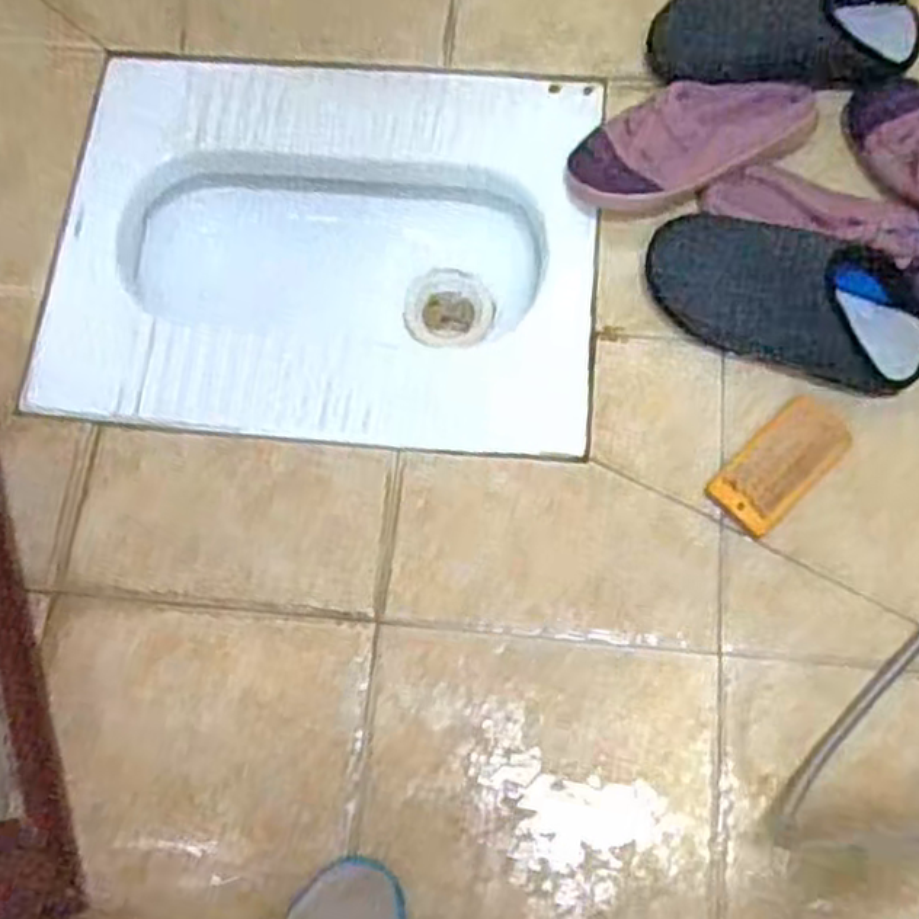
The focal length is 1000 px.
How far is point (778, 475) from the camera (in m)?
0.883
